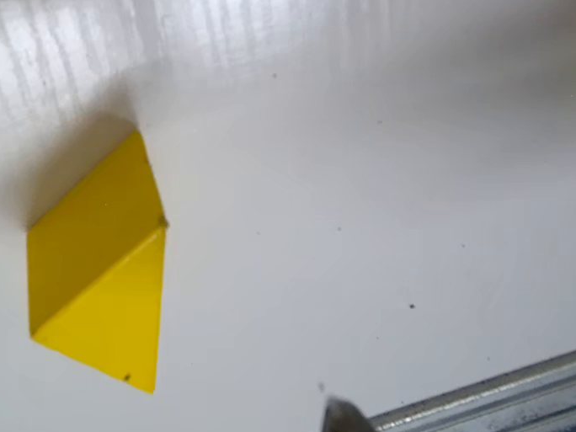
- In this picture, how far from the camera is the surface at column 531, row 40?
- 14.8 centimetres
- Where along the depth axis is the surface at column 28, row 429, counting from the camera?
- 18.4 centimetres
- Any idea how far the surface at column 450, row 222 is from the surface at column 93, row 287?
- 11.4 centimetres
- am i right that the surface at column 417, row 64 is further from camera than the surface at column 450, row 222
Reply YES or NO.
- NO
